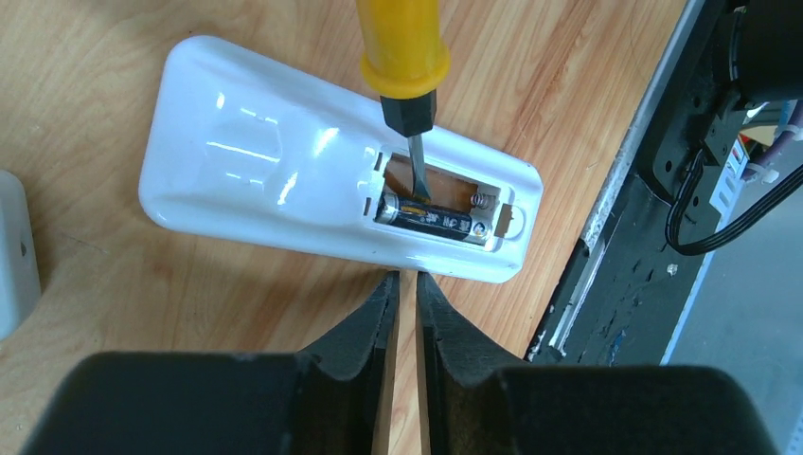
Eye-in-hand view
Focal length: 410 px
Fingertips to the screwdriver at column 405, row 57, what's the distance? [meters] Number only.
0.089
